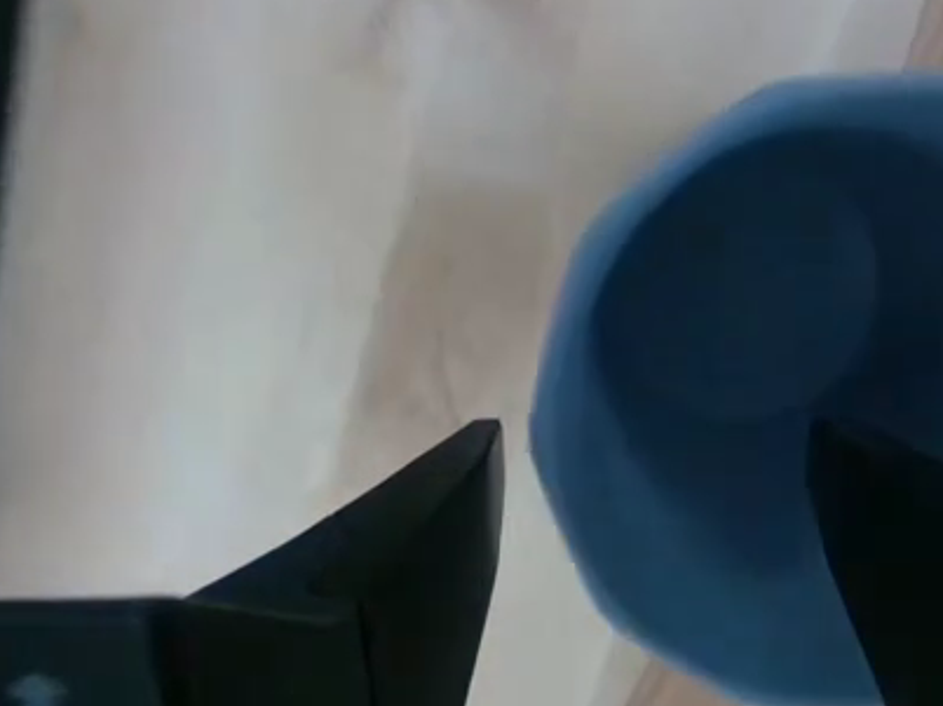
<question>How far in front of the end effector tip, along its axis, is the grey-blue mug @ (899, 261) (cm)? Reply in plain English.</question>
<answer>For the fingertips to be even with the grey-blue mug @ (899, 261), the arm must advance 7.1 cm.</answer>
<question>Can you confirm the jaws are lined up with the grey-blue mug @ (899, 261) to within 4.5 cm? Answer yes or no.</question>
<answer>No</answer>
